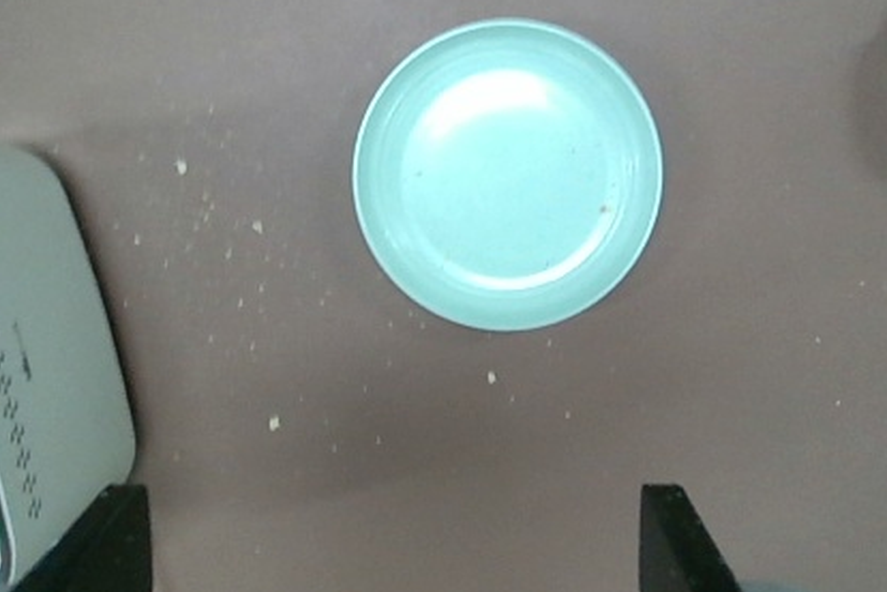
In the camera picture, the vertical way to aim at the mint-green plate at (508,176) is up.
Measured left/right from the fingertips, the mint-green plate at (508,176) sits 4.8 cm right.
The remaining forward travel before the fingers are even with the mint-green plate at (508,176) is 39.2 cm.
